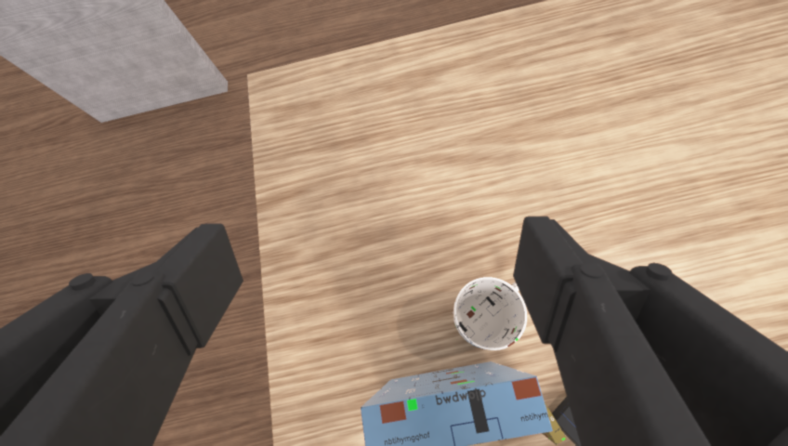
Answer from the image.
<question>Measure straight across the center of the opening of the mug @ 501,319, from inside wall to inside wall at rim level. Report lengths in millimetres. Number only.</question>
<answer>86</answer>
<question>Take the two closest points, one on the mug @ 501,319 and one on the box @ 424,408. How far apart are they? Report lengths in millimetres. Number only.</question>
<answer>18</answer>
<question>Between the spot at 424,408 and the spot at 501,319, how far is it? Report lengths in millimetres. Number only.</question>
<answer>270</answer>
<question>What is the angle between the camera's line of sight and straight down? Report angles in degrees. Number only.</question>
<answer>20</answer>
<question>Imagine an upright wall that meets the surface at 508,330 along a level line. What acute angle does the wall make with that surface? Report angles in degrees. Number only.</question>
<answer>7</answer>
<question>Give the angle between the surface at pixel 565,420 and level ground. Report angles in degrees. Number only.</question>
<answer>1</answer>
